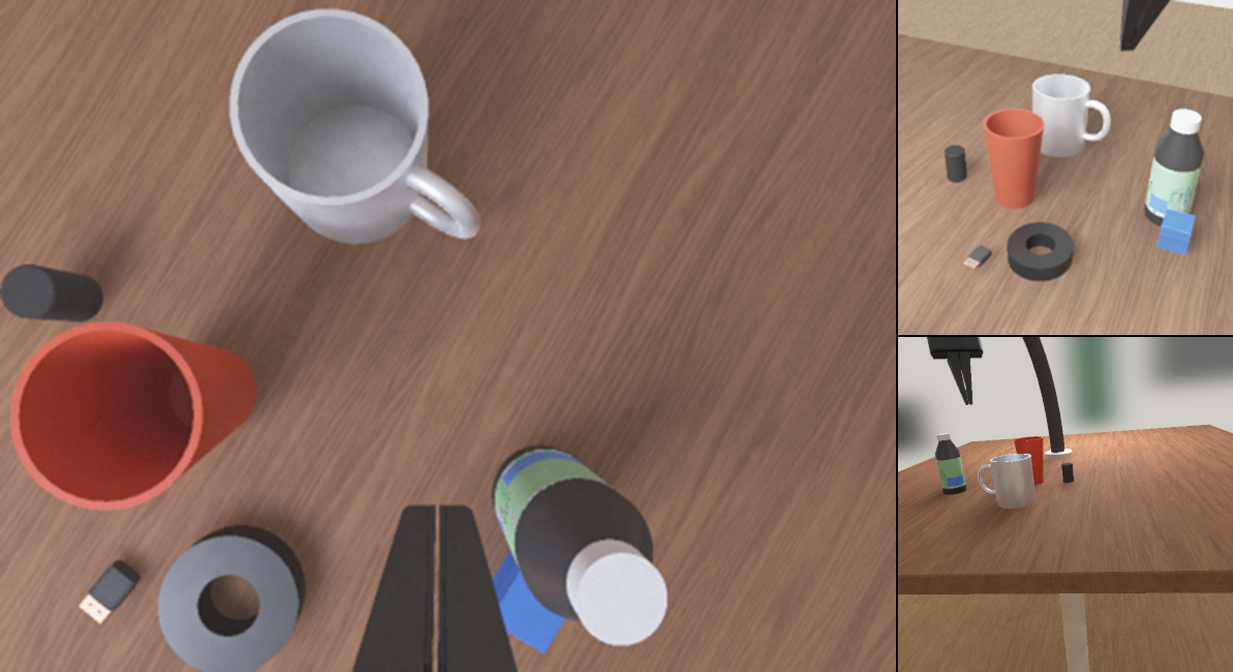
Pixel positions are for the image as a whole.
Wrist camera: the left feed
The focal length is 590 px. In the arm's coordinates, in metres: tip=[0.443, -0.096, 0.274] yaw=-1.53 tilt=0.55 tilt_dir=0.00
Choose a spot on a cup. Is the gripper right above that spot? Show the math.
Cup: pixel (123, 412)
Where the gripper would land: (430, 410)
Offset right in the picture ≈ -0.144 m
Offset up in the picture ≈ 0.003 m
Picture right, in the arm's axes = (cos(yaw), sin(yaw)) = (cos(-1.53), sin(-1.53)) = (0.041, -0.999)
Picture up, in the arm's axes = (-sin(yaw), cos(yaw)) = (0.999, 0.041)
Move = offset right · picture right + offset up · picture up = -0.144 · (0.041, -0.999) + 0.003 · (0.999, 0.041) = (-0.003, 0.144) m
Target = tip + move = (0.443, -0.096) + (-0.003, 0.144) = (0.440, 0.048) m
Distance to move = √((-0.003)² + 0.144²) = 0.144 m
Lined up (within 0.02 m)? 0.144 ≥ 0.02, so no
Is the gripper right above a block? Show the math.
Block: pixel (524, 607)
Where the gripper would land: (430, 410)
Offset right in the picture ≈ 0.048 m
Offset up in the picture ≈ -0.095 m
Picture right, in the arm's axes = (cos(yaw), sin(yaw)) = (cos(-1.53), sin(-1.53)) = (0.041, -0.999)
Picture up, in the arm's axes = (-sin(yaw), cos(yaw)) = (0.999, 0.041)
Move = offset right · picture right + offset up · picture up = 0.048 · (0.041, -0.999) + (-0.095) · (0.999, 0.041) = (-0.093, -0.052) m
Target = tip + move = (0.443, -0.096) + (-0.093, -0.052) = (0.350, -0.148) m
Distance to move = √((-0.093)² + (-0.052)²) = 0.107 m
Lined up (within 0.02 m)? 0.107 ≥ 0.02, so no
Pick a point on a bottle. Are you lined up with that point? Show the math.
Bottle: pixel (580, 545)
Where the gripper would land: (430, 410)
Offset right in the picture ≈ 0.053 m
Offset up in the picture ≈ -0.034 m
Picture right, in the arm's axes = (cos(yaw), sin(yaw)) = (cos(-1.53), sin(-1.53)) = (0.041, -0.999)
Picture up, in the arm's axes = (-sin(yaw), cos(yaw)) = (0.999, 0.041)
Move = offset right · picture right + offset up · picture up = 0.053 · (0.041, -0.999) + (-0.034) · (0.999, 0.041) = (-0.032, -0.054) m
Target = tip + move = (0.443, -0.096) + (-0.032, -0.054) = (0.411, -0.150) m
Distance to move = √((-0.032)² + (-0.054)²) = 0.063 m
Lined up (within 0.02 m)? 0.063 ≥ 0.02, so no
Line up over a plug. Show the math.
Plug: pixel (111, 590)
Where the gripper would land: (430, 410)
Offset right in the picture ≈ -0.166 m
Offset up in the picture ≈ -0.095 m
Picture right, in the arm's axes = (cos(yaw), sin(yaw)) = (cos(-1.53), sin(-1.53)) = (0.041, -0.999)
Picture up, in the arm's axes = (-sin(yaw), cos(yaw)) = (0.999, 0.041)
Move = offset right · picture right + offset up · picture up = -0.166 · (0.041, -0.999) + (-0.095) · (0.999, 0.041) = (-0.102, 0.162) m
Target = tip + move = (0.443, -0.096) + (-0.102, 0.162) = (0.341, 0.066) m
Distance to move = √((-0.102)² + 0.162²) = 0.191 m
Lined up already (within 0.02 m)? 0.191 ≥ 0.02, so no
